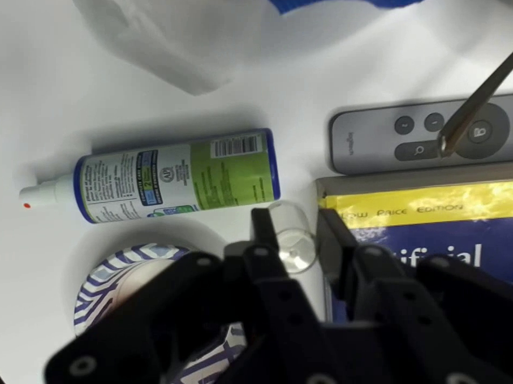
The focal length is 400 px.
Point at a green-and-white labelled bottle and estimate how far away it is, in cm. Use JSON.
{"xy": [176, 174], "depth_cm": 25.5}
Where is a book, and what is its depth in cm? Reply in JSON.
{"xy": [445, 208], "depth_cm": 25.2}
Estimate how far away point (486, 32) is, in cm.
25.8
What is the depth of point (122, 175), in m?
0.262
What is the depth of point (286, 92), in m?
0.282
